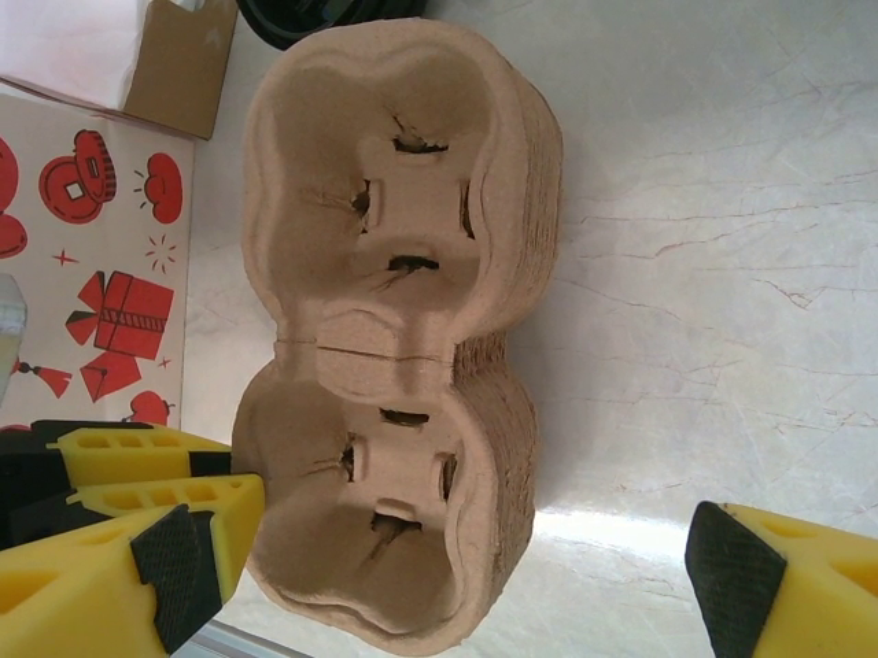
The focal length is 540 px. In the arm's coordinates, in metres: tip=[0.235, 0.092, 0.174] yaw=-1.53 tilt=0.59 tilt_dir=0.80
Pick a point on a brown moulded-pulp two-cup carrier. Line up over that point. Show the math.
Brown moulded-pulp two-cup carrier: at (404, 156)
Where the gripper would land: (594, 392)
Offset right in the picture ≈ -0.066 m
Offset up in the picture ≈ 0.101 m
Picture right, in the arm's axes = (cos(yaw), sin(yaw)) = (cos(-1.53), sin(-1.53)) = (0.041, -0.999)
Picture up, in the arm's axes = (-sin(yaw), cos(yaw)) = (0.999, 0.041)
Move = offset right × picture right + offset up × picture up = -0.066 × (0.041, -0.999) + 0.101 × (0.999, 0.041) = (0.098, 0.070) m
Goal = tip + move = (0.235, 0.092) + (0.098, 0.070) = (0.333, 0.162) m
Length of the move = √(0.098² + 0.070²) = 0.120 m
Lined up before the move (within 0.02 m)? 0.120 ≥ 0.02, so no
